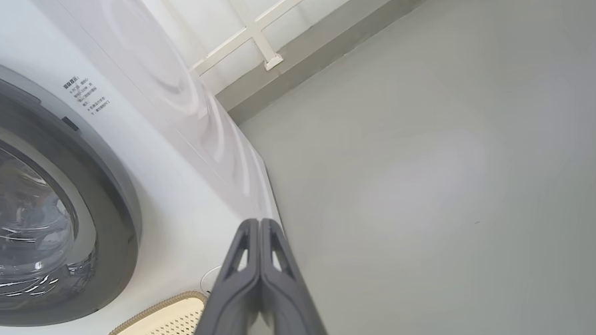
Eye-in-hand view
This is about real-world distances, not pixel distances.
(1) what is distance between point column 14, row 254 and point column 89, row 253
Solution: 0.217 m
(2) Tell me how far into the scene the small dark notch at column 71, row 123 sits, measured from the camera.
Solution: 0.365 m
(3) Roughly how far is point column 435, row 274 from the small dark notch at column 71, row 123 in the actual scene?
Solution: 0.572 m
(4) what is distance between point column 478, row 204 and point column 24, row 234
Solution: 0.820 m
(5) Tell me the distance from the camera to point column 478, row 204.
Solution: 0.604 m
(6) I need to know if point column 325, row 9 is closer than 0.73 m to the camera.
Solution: no
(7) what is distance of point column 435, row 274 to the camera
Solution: 0.545 m
